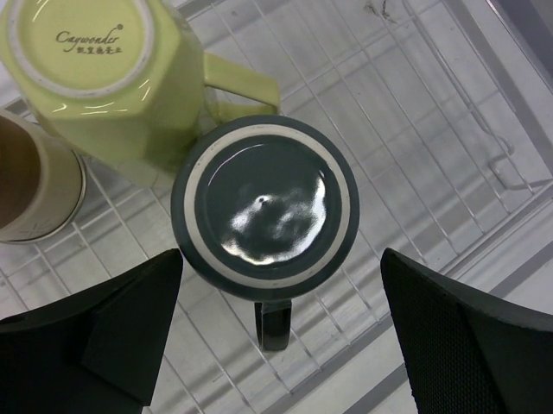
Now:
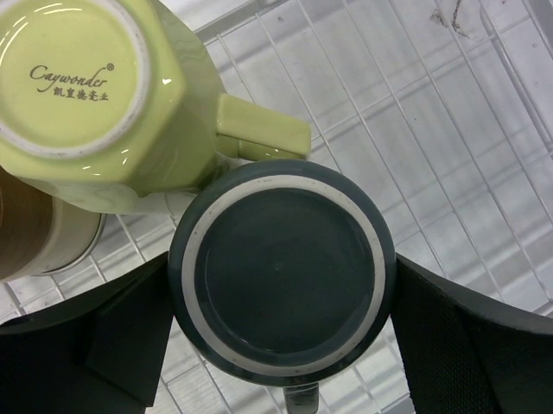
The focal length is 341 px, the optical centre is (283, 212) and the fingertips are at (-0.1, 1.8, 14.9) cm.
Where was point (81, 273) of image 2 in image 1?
[63, 244]
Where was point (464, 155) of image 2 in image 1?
[404, 122]
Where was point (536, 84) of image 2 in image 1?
[456, 60]
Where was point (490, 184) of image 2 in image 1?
[428, 145]
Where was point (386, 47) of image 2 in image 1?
[329, 34]
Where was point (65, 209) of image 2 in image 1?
[51, 166]
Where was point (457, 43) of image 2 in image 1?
[388, 29]
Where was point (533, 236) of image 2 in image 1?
[469, 188]
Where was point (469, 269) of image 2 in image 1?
[418, 221]
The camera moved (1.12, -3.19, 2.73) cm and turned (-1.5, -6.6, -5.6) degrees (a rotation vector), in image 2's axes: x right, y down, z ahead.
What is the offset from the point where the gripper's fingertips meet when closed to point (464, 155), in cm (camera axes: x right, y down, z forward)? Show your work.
Same point in image 1: (404, 122)
Lens distortion: small
Without the rotation = (404, 122) rotated by (1.5, 6.6, 5.6) degrees = (461, 122)
Disparity in y = 122 − 155 = -33 px
Pixels from centre = 122 − 212 = -90 px
Depth = (focal length × move down − pixels from centre × move ahead) ÷ disparity = (341 × (-3.19) − (-90) × 2.73) ÷ (-33) = (-1087.79 − (-245.7)) ÷ (-33) = -842.09 ÷ (-33) = 25.5 cm
Right of the camera = (x − centre x) × depth ÷ focal length = (464 − 283) × 25.5 ÷ 341 = 13.5 cm
Down from the camera = (y − centre y) × depth ÷ focal length = (155 − 212) × 25.5 ÷ 341 = -4.3 cm
Offset = (right, down, depth) − fingertips = (13.5, -4.3, 25.5) − (-0.1, 1.8, 14.9) = (13.6, -6.1, 10.6) cm
Between the fingers? no
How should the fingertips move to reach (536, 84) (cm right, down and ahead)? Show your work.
Same point in image 1: (456, 60)
Lens distortion: small
Without the rotation = (456, 60) rotated by (1.5, 6.6, 5.6) degrees = (527, 59)
Disparity in y = 59 − 84 = -25 px
Pixels from centre = 59 − 212 = -153 px
Depth = (focal length × move down − pixels from centre × move ahead) ÷ disparity = (341 × (-3.19) − (-153) × 2.73) ÷ (-25) = (-1087.79 − (-417.69)) ÷ (-25) = -670.1 ÷ (-25) = 26.8 cm
Right of the camera ≈ 20.2 cm
Down from the camera ≈ -10.2 cm
Offset = (right, down, depth) − fingertips = (20.2, -10.2, 26.8) − (-0.1, 1.8, 14.9) = (20.3, -12.0, 11.9) cm
Between the fingers? no
